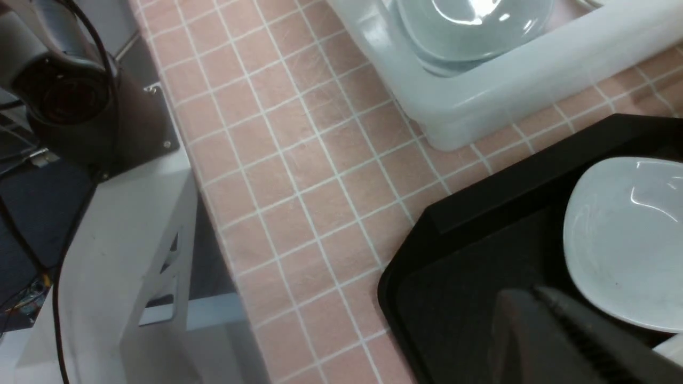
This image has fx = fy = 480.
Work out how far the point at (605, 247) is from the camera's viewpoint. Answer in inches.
14.8 inches from the camera.
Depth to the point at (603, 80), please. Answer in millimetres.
424 millimetres, roughly.
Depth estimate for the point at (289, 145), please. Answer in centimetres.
I'd estimate 45.5 centimetres.
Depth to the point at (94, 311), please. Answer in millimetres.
The depth is 496 millimetres.
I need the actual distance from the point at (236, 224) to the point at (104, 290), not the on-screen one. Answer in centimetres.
It comes to 17.5 centimetres.
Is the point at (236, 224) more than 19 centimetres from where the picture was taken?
Yes
